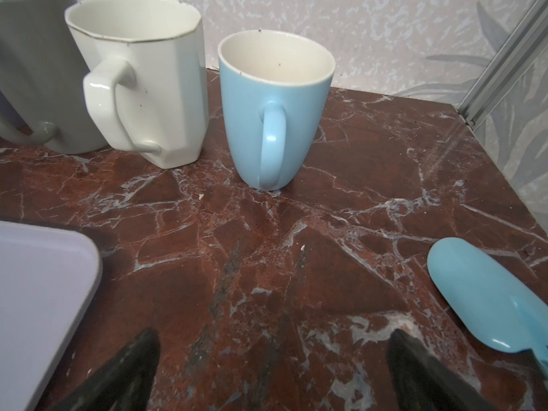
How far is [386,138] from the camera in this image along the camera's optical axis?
0.302 m

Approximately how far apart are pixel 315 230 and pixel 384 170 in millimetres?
122

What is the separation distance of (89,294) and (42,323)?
1.22 inches

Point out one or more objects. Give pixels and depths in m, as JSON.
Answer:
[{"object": "light blue spatula", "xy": [489, 302], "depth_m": 0.171}, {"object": "grey mug", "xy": [20, 71], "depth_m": 0.166}]

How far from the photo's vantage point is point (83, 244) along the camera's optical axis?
0.162 m

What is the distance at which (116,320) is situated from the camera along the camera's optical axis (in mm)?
146

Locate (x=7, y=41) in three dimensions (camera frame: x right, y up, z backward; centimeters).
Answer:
(-18.0, 10.3, -15.2)

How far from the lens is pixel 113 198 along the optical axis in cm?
20.1

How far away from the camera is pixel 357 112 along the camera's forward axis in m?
0.331

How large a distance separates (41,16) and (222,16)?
0.258 m

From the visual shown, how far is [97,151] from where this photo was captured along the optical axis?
0.231m

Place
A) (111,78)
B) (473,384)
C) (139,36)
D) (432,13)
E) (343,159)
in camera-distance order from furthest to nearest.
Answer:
(432,13) → (343,159) → (139,36) → (473,384) → (111,78)

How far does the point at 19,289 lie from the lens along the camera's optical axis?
0.484 feet

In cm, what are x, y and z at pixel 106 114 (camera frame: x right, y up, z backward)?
(-9.3, 4.8, -12.7)

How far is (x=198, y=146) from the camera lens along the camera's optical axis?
0.218 m

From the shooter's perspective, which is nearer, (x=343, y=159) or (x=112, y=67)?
(x=112, y=67)

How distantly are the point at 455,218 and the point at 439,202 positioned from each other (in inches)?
0.77

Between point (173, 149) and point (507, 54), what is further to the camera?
point (507, 54)
